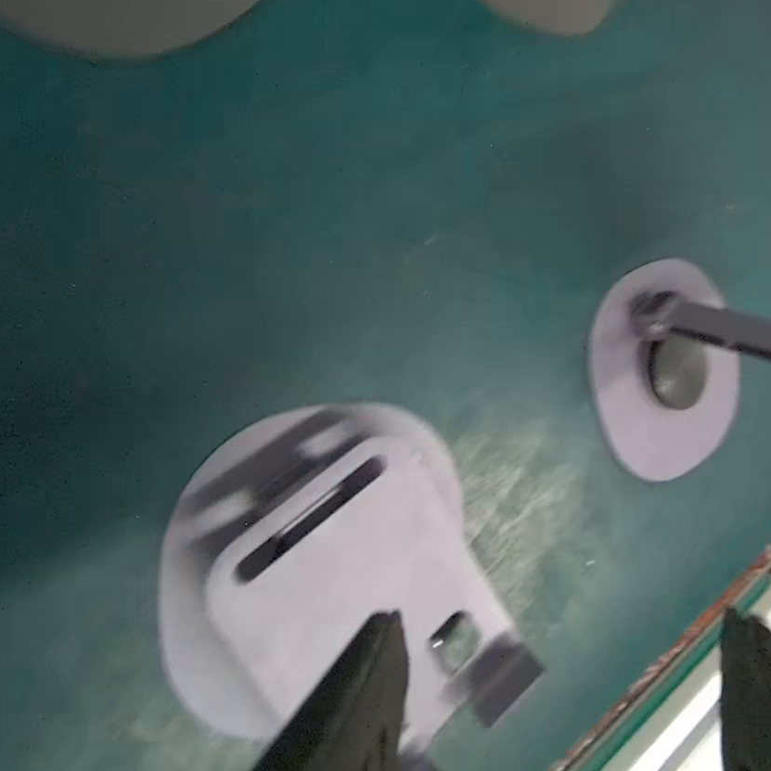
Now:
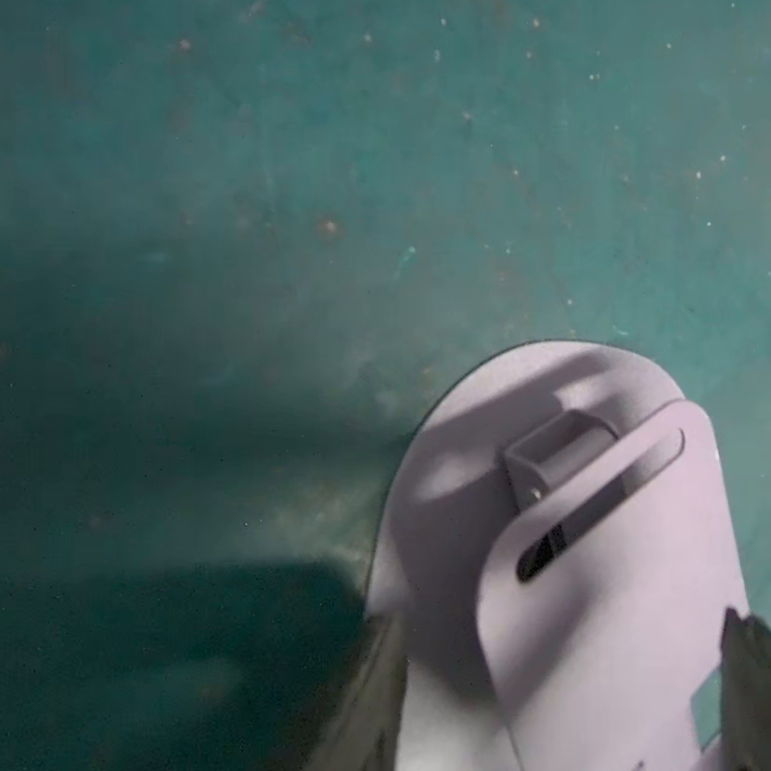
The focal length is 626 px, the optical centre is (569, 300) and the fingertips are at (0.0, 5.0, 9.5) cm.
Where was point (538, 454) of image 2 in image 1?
[270, 495]
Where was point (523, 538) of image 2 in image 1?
[238, 554]
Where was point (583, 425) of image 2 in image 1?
[306, 468]
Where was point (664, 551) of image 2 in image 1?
[374, 548]
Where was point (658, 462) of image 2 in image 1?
[361, 481]
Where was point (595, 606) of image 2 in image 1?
[310, 594]
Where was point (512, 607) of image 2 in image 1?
[235, 599]
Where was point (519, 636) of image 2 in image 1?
[247, 616]
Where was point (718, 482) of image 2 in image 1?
[436, 484]
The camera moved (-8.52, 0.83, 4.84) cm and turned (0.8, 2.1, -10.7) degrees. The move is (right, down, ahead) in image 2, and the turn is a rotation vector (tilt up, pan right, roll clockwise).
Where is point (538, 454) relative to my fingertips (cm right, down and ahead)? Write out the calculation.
Same point in image 1: (270, 495)
Lens distortion: small
Without the rotation = (270, 495) rotated by (-0.8, -2.1, 10.7) degrees = (207, 446)
Disparity in x = 207 − 538 = -331 px
Pixels from centre = 207 − 569 = -362 px
Depth = (focal length × move right − pixels from centre × move ahead) ÷ disparity = (626 × (-8.52) − (-362) × 4.84) ÷ (-331) = (-5333.52 − (-1752.08)) ÷ (-331) = -3581.44 ÷ (-331) = 10.8 cm
Right of the camera ≈ -0.5 cm
Down from the camera ≈ 2.5 cm
From the fingertips = (right, down, depth) − fingertips = (-0.5, 2.5, 10.8) − (0.0, 5.0, 9.5) = (-0.5, -2.5, 1.3) cm
Is that point where the fingertips would close? no
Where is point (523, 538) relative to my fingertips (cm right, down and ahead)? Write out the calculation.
Same point in image 1: (238, 554)
Lens distortion: small
Without the rotation = (238, 554) rotated by (-0.8, -2.1, 10.7) degrees = (163, 500)
Disparity in x = 163 − 523 = -360 px
Pixels from centre = 163 − 569 = -406 px
Depth = (focal length × move right − pixels from centre × move ahead) ÷ disparity = (626 × (-8.52) − (-406) × 4.84) ÷ (-360) = (-5333.52 − (-1965.04)) ÷ (-360) = -3368.48 ÷ (-360) = 9.4 cm
Right of the camera ≈ -0.7 cm
Down from the camera ≈ 3.3 cm
From the fingertips = (right, down, depth) − fingertips = (-0.7, 3.3, 9.4) − (0.0, 5.0, 9.5) = (-0.7, -1.7, -0.1) cm
Is that point where the fingertips would close? maybe
